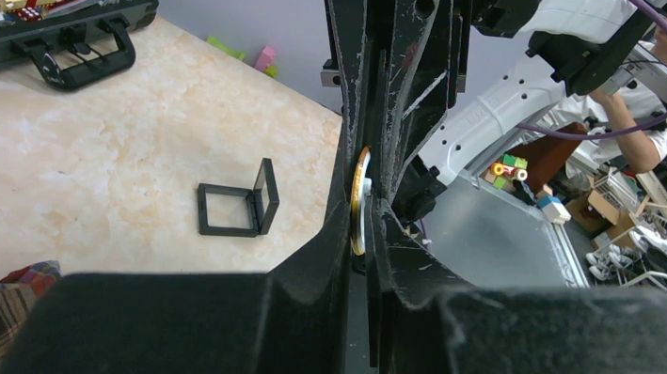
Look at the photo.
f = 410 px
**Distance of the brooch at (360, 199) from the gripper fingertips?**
about 0.4 cm

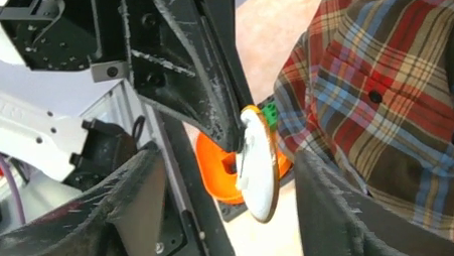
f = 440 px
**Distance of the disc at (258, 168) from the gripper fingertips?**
about 1.9 cm

